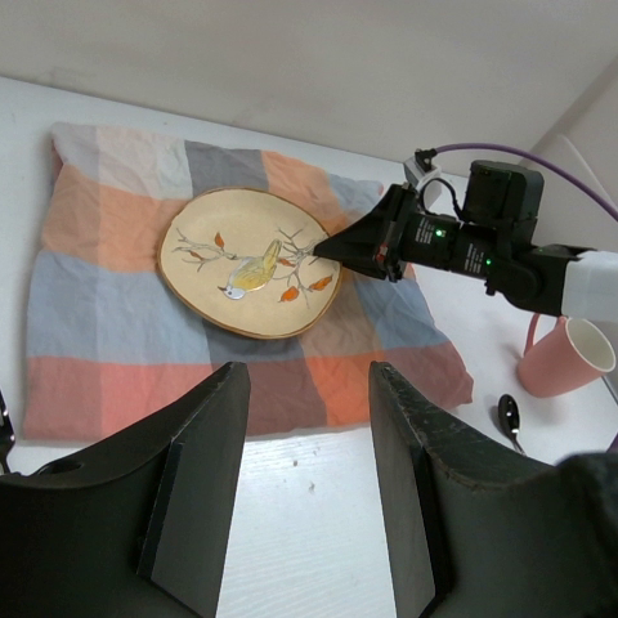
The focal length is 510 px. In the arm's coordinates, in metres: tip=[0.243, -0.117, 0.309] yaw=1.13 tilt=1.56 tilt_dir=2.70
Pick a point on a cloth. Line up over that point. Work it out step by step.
Cloth: at (117, 348)
Spot straight below the gripper: (138, 571)
Gap right in the picture ≈ -0.057 m
Gap up in the picture ≈ 0.173 m
Picture right, in the arm's axes = (cos(yaw), sin(yaw)) = (cos(1.13), sin(1.13)) = (0.427, 0.904)
Picture up, in the arm's axes = (-sin(yaw), cos(yaw)) = (-0.904, 0.427)
Move = gap right × picture right + gap up × picture up = -0.057 × (0.427, 0.904) + 0.173 × (-0.904, 0.427) = (-0.181, 0.022) m
Goal = tip + move = (0.243, -0.117) + (-0.181, 0.022) = (0.062, -0.095) m
Distance to move = √((-0.181)² + 0.022²) = 0.182 m
Lined up before the move (within 0.02 m)? 0.182 ≥ 0.02, so no
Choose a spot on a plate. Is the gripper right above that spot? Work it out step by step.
Plate: at (237, 260)
Spot straight below the gripper: (138, 571)
Gap right in the picture ≈ 0.036 m
Gap up in the picture ≈ 0.318 m
Picture right, in the arm's axes = (cos(yaw), sin(yaw)) = (cos(1.13), sin(1.13)) = (0.427, 0.904)
Picture up, in the arm's axes = (-sin(yaw), cos(yaw)) = (-0.904, 0.427)
Move = gap right × picture right + gap up × picture up = 0.036 × (0.427, 0.904) + 0.318 × (-0.904, 0.427) = (-0.272, 0.168) m
Goal = tip + move = (0.243, -0.117) + (-0.272, 0.168) = (-0.029, 0.051) m
Distance to move = √((-0.272)² + 0.168²) = 0.320 m
Lined up (within 0.02 m)? 0.320 ≥ 0.02, so no
